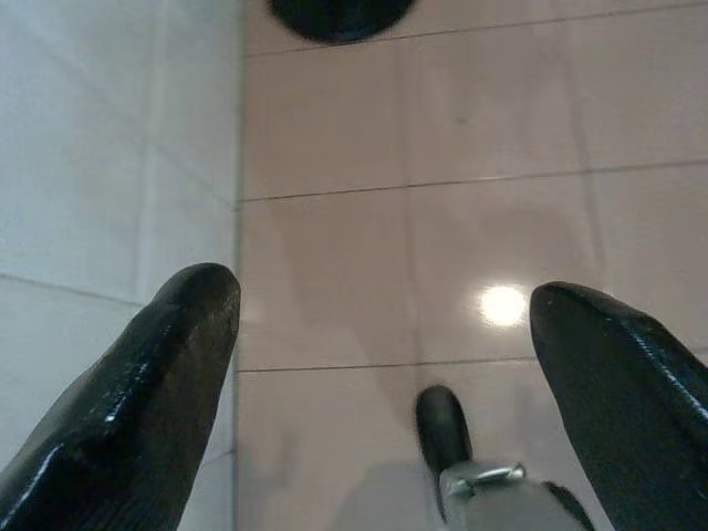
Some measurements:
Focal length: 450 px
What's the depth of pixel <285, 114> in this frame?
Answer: About 80.0 cm from the camera.
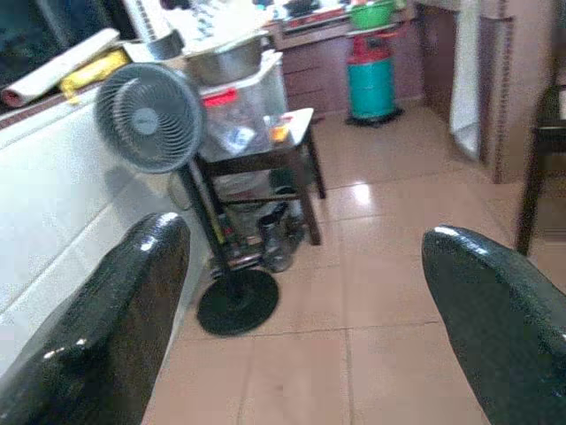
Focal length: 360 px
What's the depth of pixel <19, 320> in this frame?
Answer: About 65.3 cm from the camera.
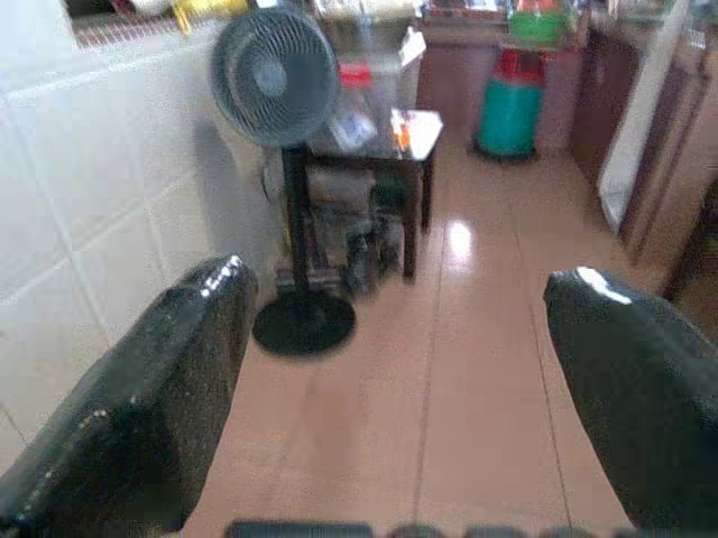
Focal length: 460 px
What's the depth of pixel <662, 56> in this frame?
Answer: About 130.3 cm from the camera.
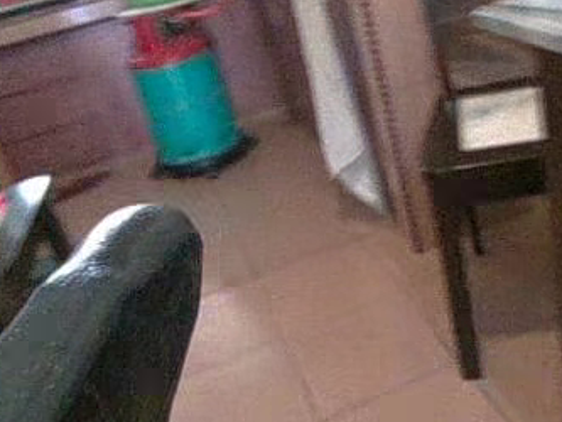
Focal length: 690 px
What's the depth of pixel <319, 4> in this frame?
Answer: About 144.7 cm from the camera.
